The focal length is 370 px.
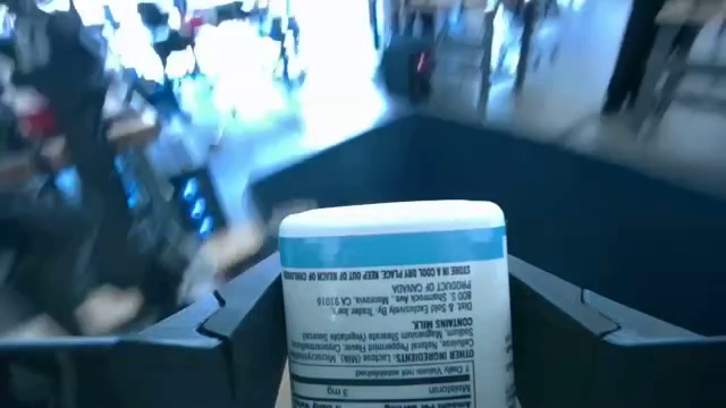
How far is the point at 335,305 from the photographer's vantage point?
0.245 feet

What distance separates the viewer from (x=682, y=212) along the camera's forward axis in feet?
1.02

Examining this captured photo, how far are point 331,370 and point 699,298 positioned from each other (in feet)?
1.26

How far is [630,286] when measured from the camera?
0.36 meters

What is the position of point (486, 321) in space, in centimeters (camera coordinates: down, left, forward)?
(2.4, -2.5, 7.4)

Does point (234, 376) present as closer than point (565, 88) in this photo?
Yes

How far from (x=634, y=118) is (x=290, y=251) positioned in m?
3.41

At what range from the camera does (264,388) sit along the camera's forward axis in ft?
0.25

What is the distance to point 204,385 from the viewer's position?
0.05 metres

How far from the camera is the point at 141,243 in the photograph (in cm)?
44.8

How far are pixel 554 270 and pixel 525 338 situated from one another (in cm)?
38.8

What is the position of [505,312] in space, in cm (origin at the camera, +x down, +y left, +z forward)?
(2.3, -3.0, 7.6)

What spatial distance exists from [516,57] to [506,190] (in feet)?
10.64

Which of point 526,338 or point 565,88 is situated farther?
point 565,88

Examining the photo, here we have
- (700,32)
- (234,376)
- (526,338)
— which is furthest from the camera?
(700,32)

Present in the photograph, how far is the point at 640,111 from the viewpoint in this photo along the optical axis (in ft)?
8.75

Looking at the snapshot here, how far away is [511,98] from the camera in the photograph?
10.521 ft

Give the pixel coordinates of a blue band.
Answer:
(394, 249)
